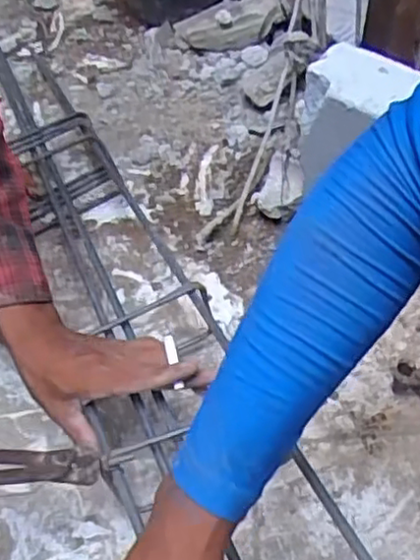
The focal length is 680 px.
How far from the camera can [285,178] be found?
80.0 cm

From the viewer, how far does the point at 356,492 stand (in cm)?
58.8

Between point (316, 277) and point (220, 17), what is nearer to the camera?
point (316, 277)

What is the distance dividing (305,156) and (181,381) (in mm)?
311

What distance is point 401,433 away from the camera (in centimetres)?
62.0

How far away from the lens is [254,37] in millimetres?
1002

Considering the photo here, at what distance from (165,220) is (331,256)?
20.40 inches

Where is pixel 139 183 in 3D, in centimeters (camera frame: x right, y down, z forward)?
(-8.9, -12.3, 91.0)

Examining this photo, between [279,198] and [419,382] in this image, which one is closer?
[419,382]

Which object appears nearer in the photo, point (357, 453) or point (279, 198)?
point (357, 453)

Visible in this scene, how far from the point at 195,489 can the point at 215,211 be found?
0.54 metres

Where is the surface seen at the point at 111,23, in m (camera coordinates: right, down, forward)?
(-0.155, -0.412, 1.165)

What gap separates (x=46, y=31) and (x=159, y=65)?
0.24 m

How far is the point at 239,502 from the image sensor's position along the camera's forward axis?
0.35 metres

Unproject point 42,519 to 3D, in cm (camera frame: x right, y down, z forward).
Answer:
(-15.1, 21.7, 61.9)

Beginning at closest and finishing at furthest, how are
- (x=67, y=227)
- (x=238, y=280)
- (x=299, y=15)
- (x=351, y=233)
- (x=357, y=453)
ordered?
(x=351, y=233) → (x=357, y=453) → (x=238, y=280) → (x=67, y=227) → (x=299, y=15)

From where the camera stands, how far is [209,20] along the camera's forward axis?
3.369 feet

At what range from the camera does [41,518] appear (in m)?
0.62

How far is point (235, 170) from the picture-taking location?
895 mm

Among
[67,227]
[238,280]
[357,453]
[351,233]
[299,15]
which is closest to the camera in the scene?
[351,233]

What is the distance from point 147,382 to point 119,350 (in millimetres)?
52

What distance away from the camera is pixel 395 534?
0.56 meters

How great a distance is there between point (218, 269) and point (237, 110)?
0.915 ft
